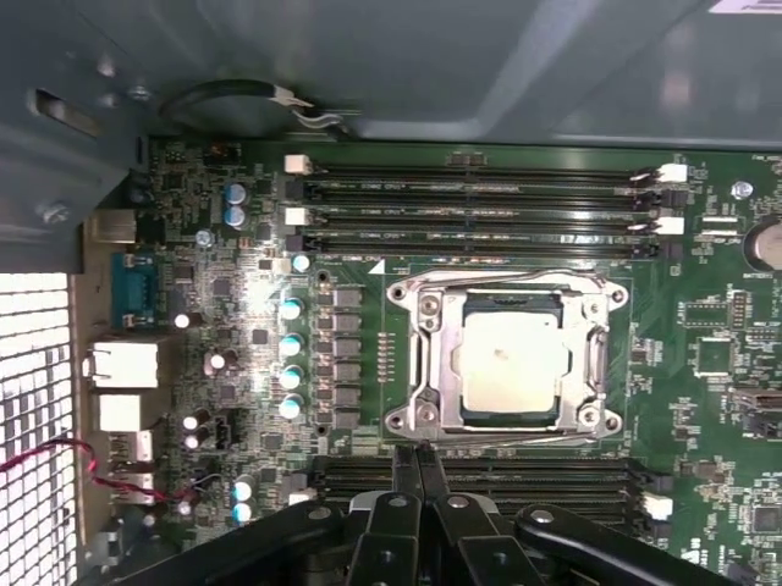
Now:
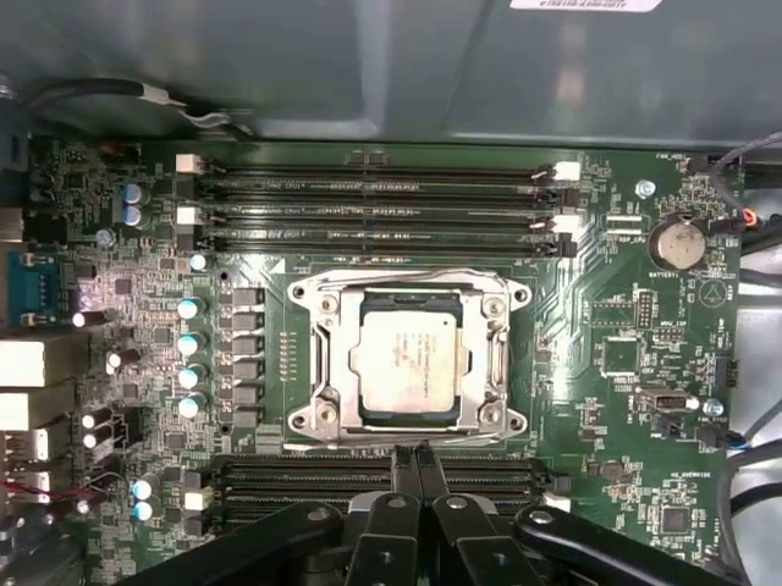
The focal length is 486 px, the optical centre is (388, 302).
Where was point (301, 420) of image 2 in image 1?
[397, 421]
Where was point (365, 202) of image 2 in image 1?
[467, 203]
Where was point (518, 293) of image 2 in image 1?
[615, 294]
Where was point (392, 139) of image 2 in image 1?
[492, 141]
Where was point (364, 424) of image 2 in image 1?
[465, 424]
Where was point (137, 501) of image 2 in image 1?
[235, 502]
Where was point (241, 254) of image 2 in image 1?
[340, 255]
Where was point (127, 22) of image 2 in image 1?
[299, 24]
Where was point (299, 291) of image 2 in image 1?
[398, 291]
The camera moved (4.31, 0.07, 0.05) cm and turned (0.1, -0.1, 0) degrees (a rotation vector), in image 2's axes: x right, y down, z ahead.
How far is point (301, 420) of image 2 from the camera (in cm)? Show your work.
Same point in image 1: (397, 421)
Lens distortion: small
With the camera's turn undone = (397, 421) rotated by (-0.1, 0.1, 0) degrees = (398, 422)
Shift in x = 398 - 301 = 97 px
Pixels from centre = 398 - 388 = 10 px
Depth = (focal length × move right - pixels from centre × move ahead) / shift = (486 × 4.31 - 10 × 0.05) / 97 = (2094.66 - 0.5) / 97 = 2094.16 / 97 = 21.6 cm
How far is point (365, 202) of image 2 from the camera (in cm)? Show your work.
Same point in image 1: (467, 203)
Lens distortion: small
With the camera's turn undone = (467, 203) rotated by (-0.1, 0.1, 0) degrees = (468, 204)
Shift in x = 468 - 365 = 103 px
Pixels from centre = 468 - 388 = 80 px
Depth = (focal length × move right - pixels from centre × move ahead) / shift = (486 × 4.31 - 80 × 0.05) / 103 = (2094.66 - 4) / 103 = 2090.66 / 103 = 20.3 cm
